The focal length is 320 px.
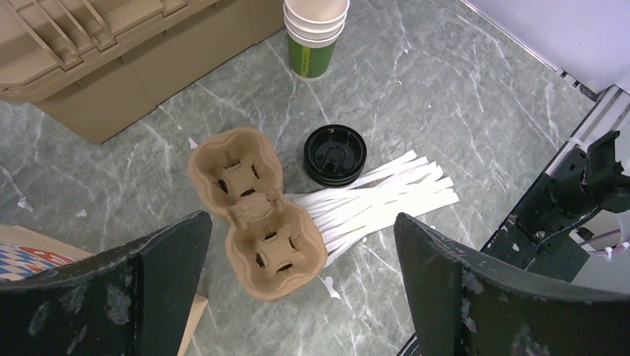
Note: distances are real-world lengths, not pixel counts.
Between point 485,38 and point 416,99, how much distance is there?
222 mm

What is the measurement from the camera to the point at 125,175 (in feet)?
1.533

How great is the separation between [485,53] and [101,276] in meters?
0.715

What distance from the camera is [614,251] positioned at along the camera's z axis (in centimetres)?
49.1

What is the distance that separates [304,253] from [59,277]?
340mm

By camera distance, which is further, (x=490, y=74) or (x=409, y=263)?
(x=490, y=74)

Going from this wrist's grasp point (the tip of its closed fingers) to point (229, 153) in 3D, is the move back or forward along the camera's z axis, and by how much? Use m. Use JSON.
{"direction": "forward", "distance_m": 0.273}

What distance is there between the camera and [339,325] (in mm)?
426

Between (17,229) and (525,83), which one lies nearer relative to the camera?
(17,229)

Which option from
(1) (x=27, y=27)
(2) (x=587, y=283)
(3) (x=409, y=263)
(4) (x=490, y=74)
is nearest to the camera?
(3) (x=409, y=263)

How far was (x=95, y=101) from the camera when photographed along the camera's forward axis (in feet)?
1.325

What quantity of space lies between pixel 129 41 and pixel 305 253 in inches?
12.47

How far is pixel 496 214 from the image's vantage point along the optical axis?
19.76 inches

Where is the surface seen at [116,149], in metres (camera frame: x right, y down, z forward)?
(-0.298, -0.046, 0.479)

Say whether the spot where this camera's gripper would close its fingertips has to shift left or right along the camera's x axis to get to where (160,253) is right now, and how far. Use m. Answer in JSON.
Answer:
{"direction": "left", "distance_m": 0.043}

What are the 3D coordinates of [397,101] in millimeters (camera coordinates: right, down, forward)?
(145, -137, 557)

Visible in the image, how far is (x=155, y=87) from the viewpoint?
46.7cm

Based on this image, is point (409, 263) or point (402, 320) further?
point (402, 320)

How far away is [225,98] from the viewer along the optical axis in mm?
527

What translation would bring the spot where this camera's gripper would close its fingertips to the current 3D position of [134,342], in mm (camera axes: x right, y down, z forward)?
(-44, 28, -61)

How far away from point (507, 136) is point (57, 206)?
71.2cm

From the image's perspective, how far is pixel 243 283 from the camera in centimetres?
35.4

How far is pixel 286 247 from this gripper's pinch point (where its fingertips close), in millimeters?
273

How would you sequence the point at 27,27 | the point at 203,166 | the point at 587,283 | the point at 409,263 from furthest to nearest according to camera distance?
1. the point at 587,283
2. the point at 203,166
3. the point at 27,27
4. the point at 409,263

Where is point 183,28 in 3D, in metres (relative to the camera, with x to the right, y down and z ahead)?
(-0.171, -0.198, 0.415)

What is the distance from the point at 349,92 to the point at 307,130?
0.106 meters

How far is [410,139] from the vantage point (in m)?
0.533
